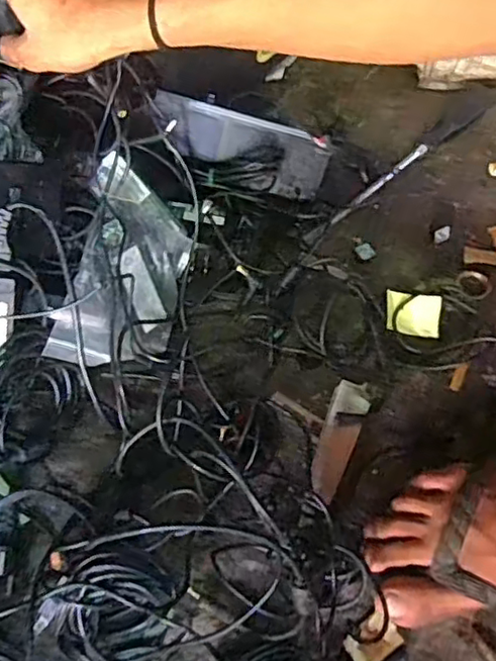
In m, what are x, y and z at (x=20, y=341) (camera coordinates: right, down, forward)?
(-0.187, 0.006, 0.520)

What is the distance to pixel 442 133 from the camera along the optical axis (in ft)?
2.312

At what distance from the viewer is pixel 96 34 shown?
379 millimetres

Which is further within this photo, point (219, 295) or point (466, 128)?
point (466, 128)

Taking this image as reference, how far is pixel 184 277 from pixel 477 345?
0.264m

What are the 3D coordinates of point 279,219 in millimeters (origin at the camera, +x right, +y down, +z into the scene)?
(30, -112, 629)

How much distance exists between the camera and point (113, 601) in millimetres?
465

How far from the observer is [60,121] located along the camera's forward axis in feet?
1.734

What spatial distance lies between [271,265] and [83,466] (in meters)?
0.244

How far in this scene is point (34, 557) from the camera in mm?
517

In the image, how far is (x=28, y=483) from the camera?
54.0 cm

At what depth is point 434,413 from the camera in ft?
1.880

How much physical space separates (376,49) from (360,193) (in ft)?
1.045

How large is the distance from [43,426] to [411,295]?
1.145 ft

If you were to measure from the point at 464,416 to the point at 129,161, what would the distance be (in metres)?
0.367

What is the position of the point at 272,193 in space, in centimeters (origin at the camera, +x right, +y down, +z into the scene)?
(2.4, -14.4, 65.4)

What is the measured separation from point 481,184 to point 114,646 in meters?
0.544

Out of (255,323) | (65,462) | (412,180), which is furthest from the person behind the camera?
(412,180)

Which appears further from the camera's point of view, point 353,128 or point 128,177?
point 353,128

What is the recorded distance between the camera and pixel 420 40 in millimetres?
345

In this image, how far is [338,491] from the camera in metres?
0.530

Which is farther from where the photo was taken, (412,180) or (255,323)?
(412,180)

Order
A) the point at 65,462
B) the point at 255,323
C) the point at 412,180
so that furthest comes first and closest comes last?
the point at 412,180 > the point at 255,323 > the point at 65,462
